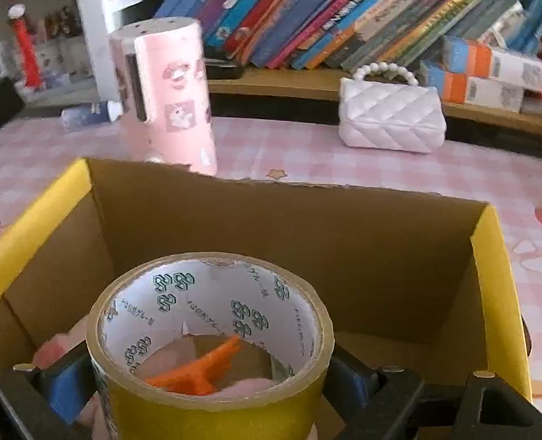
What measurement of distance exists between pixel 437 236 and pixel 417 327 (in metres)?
0.07

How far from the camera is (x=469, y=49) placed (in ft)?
1.54

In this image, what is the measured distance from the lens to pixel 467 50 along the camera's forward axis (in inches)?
18.57

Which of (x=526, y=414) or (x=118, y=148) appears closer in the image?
(x=526, y=414)

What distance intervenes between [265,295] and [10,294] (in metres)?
0.14

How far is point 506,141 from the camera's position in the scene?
20.11 inches

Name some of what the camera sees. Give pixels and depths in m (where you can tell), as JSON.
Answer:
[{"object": "worktop", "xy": [334, 161], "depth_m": 0.458}, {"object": "yellow box", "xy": [497, 279], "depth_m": 0.165}, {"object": "tape roll", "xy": [211, 341]}, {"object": "pink canister", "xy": [168, 94], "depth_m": 0.344}]

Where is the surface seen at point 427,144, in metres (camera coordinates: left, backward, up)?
(-0.181, -0.456, 0.087)

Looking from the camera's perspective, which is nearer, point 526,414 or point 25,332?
point 526,414

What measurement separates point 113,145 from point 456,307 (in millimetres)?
437

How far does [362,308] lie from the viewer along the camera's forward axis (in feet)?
0.84

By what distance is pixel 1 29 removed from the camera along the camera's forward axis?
73.9cm

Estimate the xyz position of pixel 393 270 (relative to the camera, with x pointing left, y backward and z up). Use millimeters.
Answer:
(-70, -231, -28)

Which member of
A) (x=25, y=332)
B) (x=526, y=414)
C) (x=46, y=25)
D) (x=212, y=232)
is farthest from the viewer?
(x=46, y=25)

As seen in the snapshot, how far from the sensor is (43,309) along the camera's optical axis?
209 millimetres

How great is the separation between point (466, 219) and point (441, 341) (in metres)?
0.08

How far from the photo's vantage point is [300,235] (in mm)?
232

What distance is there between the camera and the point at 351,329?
27.3cm
